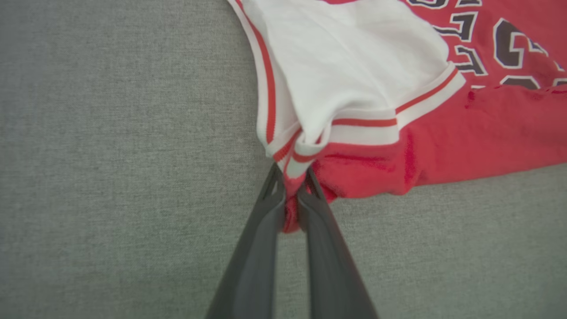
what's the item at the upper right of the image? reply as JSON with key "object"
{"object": "red and white jersey-like garment"}
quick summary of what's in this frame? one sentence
Two dark gripper fingers are pinching a red and white jersey-like garment that lies on a grey fabric-textured surface.
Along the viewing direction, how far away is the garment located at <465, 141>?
0.146 m
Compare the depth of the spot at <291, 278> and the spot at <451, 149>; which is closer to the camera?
The spot at <291, 278>
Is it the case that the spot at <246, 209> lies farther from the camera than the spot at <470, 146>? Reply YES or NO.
NO
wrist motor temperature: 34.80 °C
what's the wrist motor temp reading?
34.80 °C
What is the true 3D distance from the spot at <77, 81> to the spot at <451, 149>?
0.242 m
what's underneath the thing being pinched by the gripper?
a grey fabric-textured surface
